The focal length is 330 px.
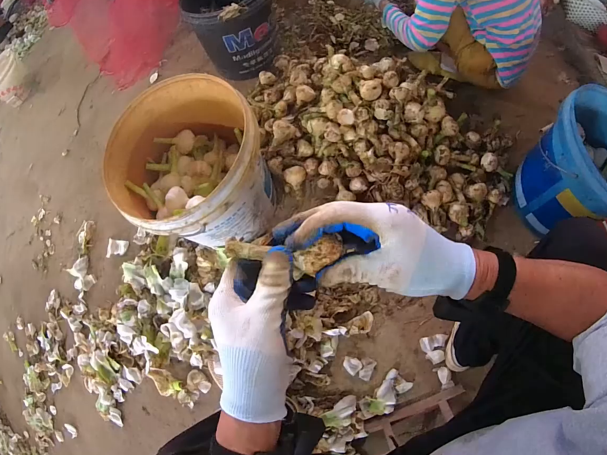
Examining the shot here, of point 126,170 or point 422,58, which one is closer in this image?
point 126,170

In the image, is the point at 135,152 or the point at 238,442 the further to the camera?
the point at 135,152

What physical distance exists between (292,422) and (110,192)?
1.705ft

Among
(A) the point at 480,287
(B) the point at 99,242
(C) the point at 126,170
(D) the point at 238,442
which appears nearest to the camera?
(D) the point at 238,442

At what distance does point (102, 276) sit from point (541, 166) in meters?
1.36

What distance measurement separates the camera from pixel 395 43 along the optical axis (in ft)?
3.33

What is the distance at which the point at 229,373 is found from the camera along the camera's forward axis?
25.0 centimetres

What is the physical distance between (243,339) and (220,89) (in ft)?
1.74

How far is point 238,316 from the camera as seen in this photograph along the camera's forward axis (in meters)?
0.26

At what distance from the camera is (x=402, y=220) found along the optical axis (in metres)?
0.26

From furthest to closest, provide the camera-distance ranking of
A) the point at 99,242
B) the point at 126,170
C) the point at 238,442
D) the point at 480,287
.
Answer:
1. the point at 99,242
2. the point at 126,170
3. the point at 480,287
4. the point at 238,442

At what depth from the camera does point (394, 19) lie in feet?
2.62

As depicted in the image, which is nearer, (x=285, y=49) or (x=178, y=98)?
(x=178, y=98)

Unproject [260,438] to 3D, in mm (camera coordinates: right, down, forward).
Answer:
(-39, 186, 241)

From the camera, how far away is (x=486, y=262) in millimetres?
265

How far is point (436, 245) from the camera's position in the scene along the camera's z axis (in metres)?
0.27

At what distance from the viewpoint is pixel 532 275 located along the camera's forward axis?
0.26 meters

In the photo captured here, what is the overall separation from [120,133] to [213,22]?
0.42 metres

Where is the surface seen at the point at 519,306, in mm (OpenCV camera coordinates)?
(210, 82, 263)

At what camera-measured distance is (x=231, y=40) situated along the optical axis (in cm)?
82.7

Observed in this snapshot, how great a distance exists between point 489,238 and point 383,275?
68.1 cm

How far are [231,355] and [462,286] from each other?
0.683 feet

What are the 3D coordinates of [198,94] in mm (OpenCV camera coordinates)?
(-229, -284, 636)
